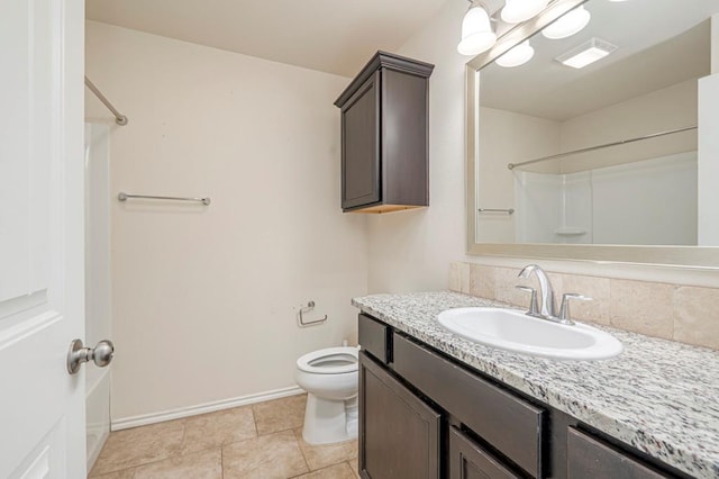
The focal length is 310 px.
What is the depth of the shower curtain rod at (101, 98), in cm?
177.3
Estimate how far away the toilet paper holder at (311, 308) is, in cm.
237.1
